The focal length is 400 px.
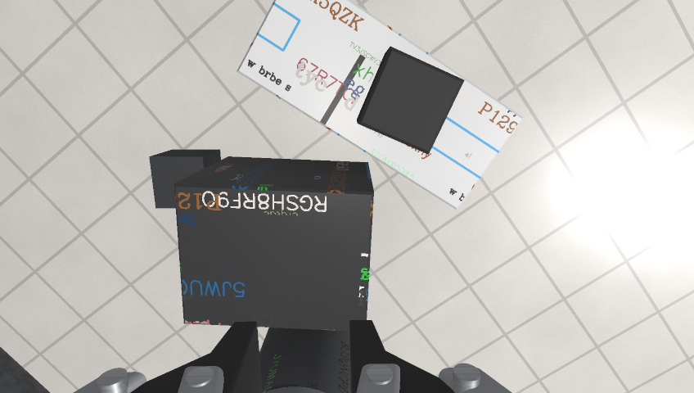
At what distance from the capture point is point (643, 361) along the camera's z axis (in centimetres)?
20.2

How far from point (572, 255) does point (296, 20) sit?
0.526 feet

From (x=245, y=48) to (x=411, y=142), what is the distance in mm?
89

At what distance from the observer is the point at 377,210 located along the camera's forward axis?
18.5 cm

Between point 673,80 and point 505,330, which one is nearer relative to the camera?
point 673,80

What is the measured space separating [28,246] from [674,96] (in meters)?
0.301

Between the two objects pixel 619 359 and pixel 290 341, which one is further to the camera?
pixel 619 359

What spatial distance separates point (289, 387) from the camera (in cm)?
13.4

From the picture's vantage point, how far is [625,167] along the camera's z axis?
0.178 m

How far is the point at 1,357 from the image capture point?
1219 mm

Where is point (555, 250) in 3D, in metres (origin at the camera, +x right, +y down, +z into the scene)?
(0.098, 0.026, 0.188)

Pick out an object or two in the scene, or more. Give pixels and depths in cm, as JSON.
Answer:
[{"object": "cube", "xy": [409, 100], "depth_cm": 12.2}, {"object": "block", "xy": [176, 170], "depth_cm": 16.0}, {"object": "box", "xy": [276, 242], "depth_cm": 12.9}]

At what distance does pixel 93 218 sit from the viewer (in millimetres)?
189

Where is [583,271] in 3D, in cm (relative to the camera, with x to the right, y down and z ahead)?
(11.2, 3.6, 19.1)

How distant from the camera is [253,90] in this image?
0.173m

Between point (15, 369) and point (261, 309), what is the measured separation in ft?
5.103

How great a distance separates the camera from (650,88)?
0.556ft

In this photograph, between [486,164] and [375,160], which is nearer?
[486,164]
